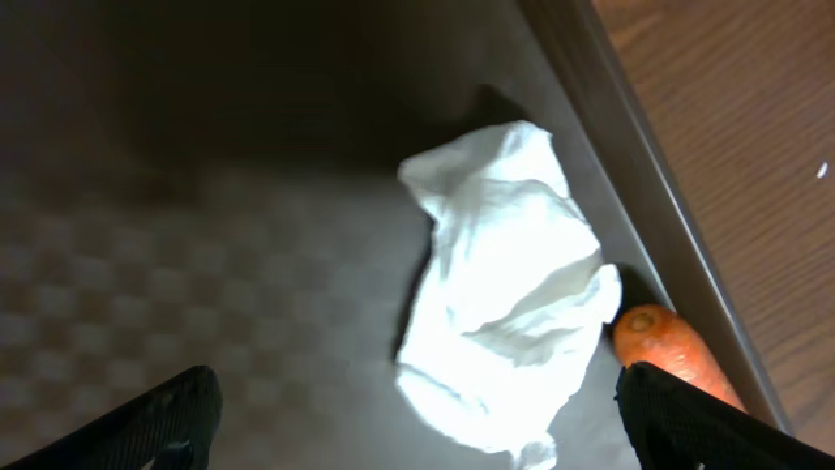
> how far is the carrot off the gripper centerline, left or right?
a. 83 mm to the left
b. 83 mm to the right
b
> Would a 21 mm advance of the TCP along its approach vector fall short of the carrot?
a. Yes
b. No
a
